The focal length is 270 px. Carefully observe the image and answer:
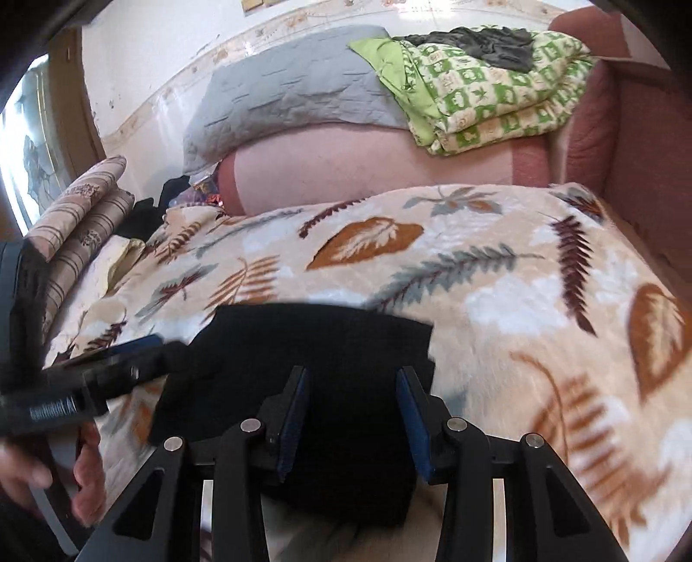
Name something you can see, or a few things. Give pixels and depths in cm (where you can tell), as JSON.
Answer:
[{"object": "grey quilted cover", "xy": [294, 90], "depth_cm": 40.4}, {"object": "folded green patterned quilt", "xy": [497, 95]}, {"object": "pants", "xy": [303, 346]}]

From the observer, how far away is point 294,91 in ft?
1.33

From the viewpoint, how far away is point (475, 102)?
291mm

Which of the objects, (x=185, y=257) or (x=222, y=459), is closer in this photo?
(x=222, y=459)

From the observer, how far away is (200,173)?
588mm

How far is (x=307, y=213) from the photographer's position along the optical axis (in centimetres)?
46.9

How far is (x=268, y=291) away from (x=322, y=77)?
0.45 m

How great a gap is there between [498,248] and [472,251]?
3.5cm

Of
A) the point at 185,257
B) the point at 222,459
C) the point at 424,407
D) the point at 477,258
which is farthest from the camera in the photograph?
the point at 185,257

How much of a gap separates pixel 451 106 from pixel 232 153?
517mm

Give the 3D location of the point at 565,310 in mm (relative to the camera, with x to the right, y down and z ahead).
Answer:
(202, 4, 187)

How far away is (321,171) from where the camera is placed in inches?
19.88

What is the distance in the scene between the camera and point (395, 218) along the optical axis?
376mm

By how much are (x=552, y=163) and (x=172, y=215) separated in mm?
960

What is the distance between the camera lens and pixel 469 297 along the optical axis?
21.6 centimetres

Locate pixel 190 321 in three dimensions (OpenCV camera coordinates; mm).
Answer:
(-193, 20, 287)

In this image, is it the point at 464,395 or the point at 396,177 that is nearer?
the point at 464,395

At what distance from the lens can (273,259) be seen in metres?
0.36
